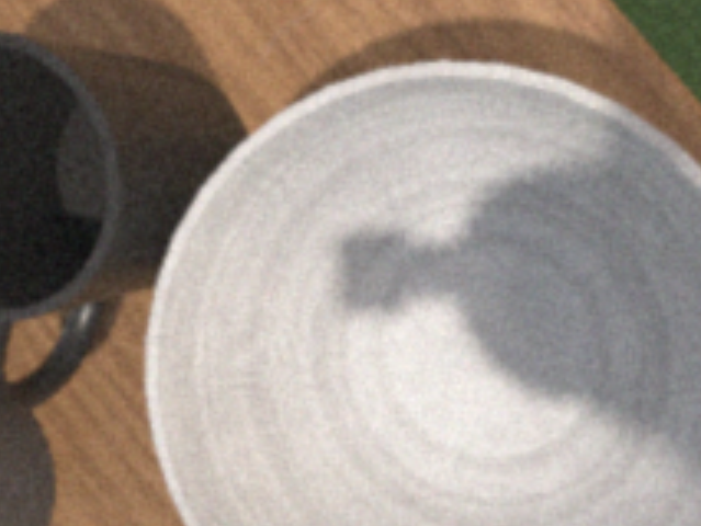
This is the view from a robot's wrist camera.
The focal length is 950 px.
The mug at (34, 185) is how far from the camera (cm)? 30.5
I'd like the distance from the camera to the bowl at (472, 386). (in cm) 28.0
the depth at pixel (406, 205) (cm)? 27.2
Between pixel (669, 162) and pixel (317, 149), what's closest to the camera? pixel (669, 162)
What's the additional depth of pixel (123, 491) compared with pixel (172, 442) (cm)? 7.8
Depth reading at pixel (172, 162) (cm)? 25.1
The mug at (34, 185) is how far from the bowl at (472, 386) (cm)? 14.7
